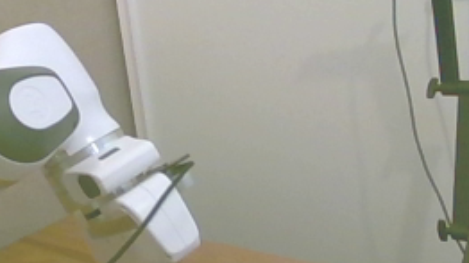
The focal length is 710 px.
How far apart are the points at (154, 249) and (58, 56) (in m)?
0.200
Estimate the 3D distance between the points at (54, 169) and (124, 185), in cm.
8.0
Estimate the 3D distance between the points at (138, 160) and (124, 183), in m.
0.024
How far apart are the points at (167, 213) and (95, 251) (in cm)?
18.1
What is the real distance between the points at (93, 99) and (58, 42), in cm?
6.4
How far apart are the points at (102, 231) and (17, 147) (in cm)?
17.7
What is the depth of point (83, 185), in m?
0.634
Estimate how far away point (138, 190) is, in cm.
60.6
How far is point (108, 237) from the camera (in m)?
0.702
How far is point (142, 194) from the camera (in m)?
0.605
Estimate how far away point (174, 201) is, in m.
0.611
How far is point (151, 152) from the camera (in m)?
0.625
